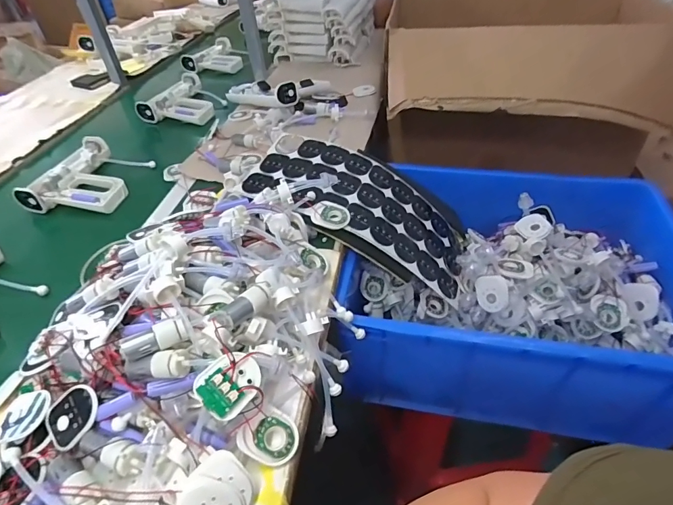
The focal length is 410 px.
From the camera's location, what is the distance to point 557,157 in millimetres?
1174

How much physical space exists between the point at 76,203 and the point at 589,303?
2.977ft

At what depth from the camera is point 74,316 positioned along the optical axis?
1.549ft

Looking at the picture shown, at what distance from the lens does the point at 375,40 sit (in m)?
1.316

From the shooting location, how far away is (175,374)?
1.309ft

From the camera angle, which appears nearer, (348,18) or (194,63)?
(348,18)

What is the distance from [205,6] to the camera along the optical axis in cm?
199.8

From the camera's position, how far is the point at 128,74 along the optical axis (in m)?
1.273

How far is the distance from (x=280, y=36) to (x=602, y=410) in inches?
46.63

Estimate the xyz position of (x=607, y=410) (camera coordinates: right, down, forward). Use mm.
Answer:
(387, 225, 592)

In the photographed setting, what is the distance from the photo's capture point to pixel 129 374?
40.9cm

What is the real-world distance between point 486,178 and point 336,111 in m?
0.358

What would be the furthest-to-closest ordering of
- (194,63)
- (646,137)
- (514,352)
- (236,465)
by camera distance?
(194,63) > (646,137) > (514,352) > (236,465)

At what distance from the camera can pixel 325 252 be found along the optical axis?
0.609m

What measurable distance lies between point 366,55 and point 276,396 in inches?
42.90

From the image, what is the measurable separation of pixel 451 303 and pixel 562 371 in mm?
179

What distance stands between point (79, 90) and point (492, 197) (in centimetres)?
120.0

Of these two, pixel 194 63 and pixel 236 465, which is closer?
pixel 236 465

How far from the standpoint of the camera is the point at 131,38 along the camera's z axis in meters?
1.482

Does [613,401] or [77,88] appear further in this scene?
[77,88]

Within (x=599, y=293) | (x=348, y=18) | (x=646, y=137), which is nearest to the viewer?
(x=599, y=293)

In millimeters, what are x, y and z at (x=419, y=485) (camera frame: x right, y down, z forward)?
(186, 524, 940)

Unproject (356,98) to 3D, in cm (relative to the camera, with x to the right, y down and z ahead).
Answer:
(4.9, -37.2, 98.0)
